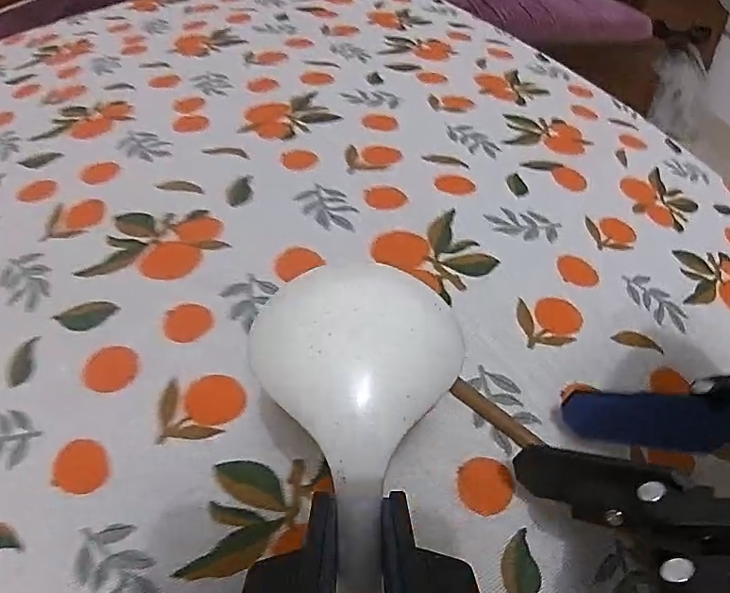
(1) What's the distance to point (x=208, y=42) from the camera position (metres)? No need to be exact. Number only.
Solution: 0.41
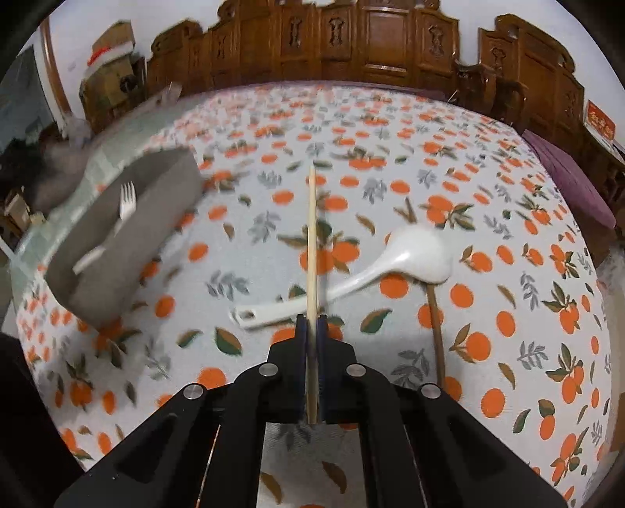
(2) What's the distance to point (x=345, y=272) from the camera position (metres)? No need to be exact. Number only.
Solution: 0.17
